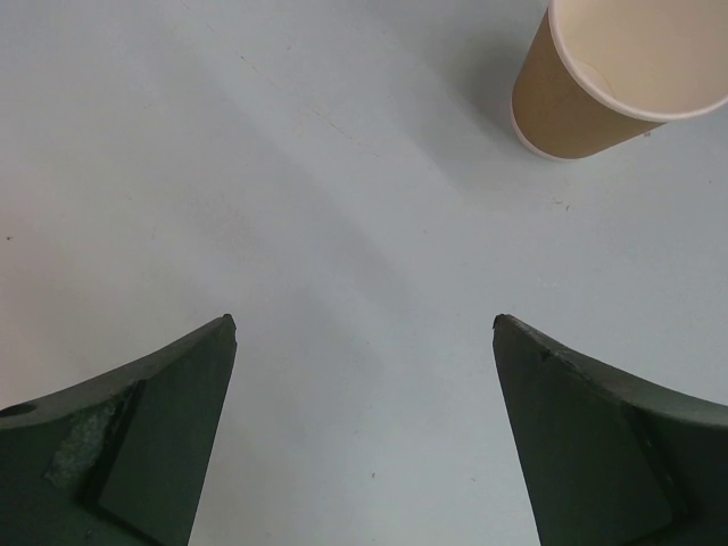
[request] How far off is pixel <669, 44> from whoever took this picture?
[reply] About 21.3 cm
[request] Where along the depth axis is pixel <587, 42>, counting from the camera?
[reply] About 25.3 cm
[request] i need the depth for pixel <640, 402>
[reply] About 7.8 cm
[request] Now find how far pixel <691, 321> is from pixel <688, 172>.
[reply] About 8.8 cm
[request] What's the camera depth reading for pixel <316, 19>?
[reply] About 26.7 cm
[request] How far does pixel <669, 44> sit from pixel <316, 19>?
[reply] About 19.0 cm
